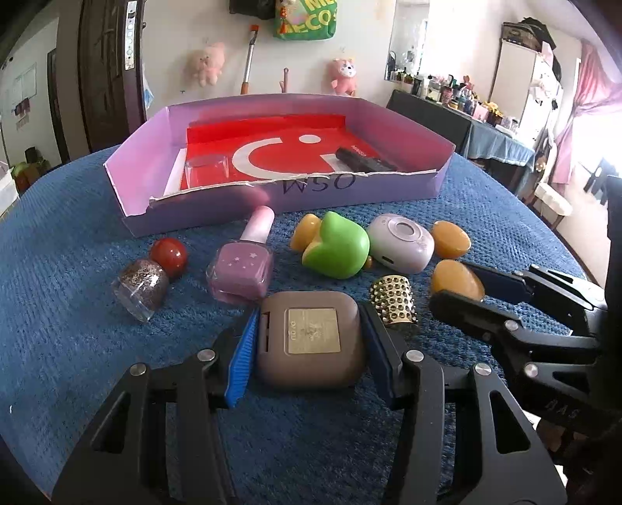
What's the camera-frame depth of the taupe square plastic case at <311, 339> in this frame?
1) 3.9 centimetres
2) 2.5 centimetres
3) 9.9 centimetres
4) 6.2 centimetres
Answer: 3)
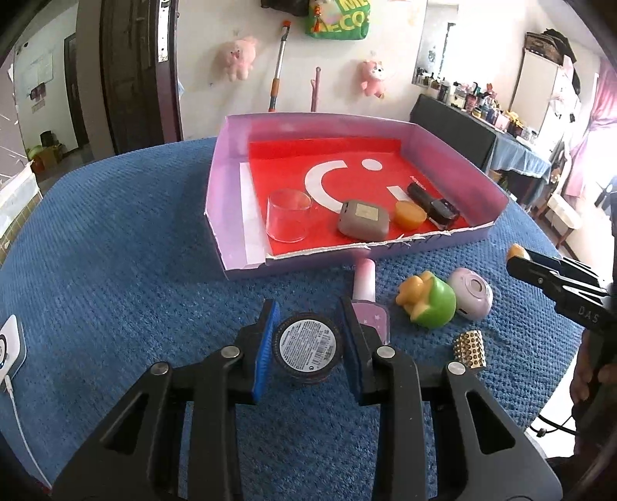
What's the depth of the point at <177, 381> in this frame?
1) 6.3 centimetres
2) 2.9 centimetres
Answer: 1)
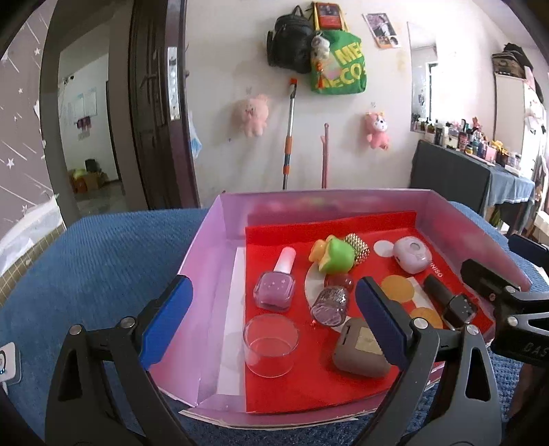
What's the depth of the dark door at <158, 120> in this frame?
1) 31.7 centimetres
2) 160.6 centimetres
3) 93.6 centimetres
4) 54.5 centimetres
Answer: 4)
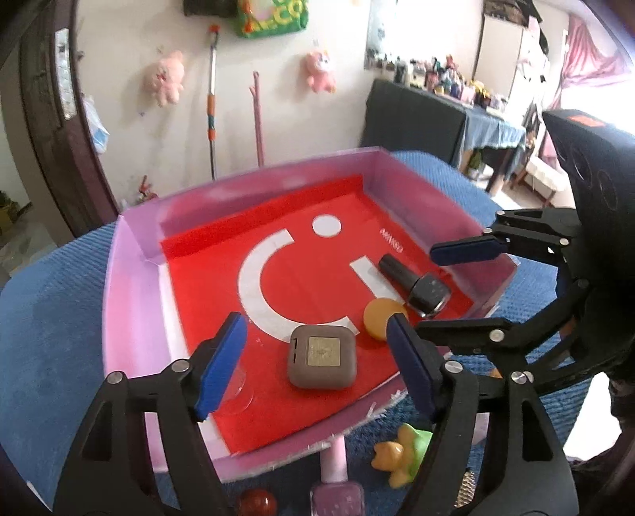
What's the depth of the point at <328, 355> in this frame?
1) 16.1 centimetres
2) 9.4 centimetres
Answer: 1)
